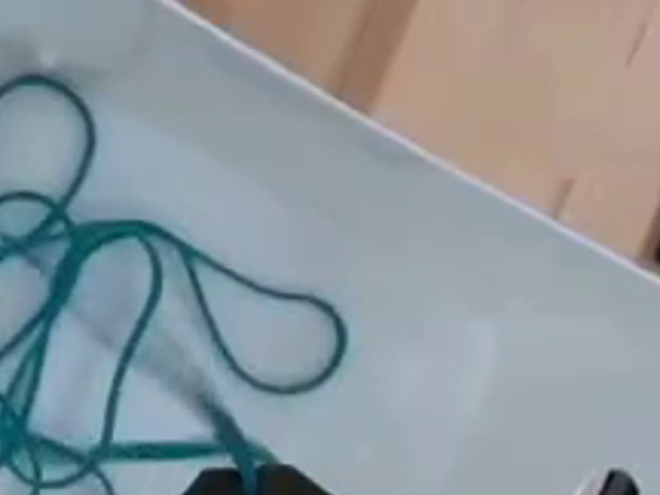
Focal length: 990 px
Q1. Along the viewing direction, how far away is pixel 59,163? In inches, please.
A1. 10 in.

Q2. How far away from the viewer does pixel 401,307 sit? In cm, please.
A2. 30 cm.

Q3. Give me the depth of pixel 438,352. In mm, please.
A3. 304 mm.

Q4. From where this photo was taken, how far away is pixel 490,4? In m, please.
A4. 0.31 m.

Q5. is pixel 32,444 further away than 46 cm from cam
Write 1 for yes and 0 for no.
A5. 0

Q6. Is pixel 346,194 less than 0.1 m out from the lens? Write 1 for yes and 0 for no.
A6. 0

